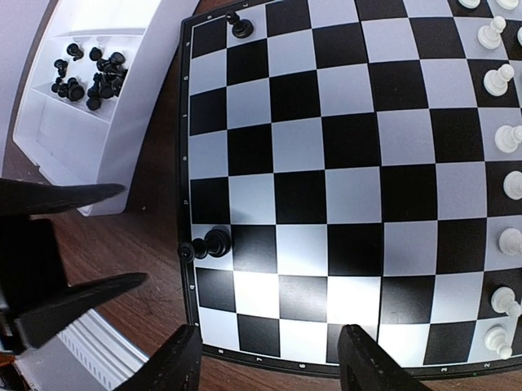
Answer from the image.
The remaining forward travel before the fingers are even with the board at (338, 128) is 9.4 cm.
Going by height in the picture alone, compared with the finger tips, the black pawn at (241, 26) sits higher.
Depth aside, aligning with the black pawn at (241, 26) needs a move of 1.8 cm to the left and 12.6 cm up.
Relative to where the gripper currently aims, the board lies 4.0 cm to the right and 6.0 cm up.
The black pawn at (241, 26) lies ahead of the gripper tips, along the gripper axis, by 13.7 cm.
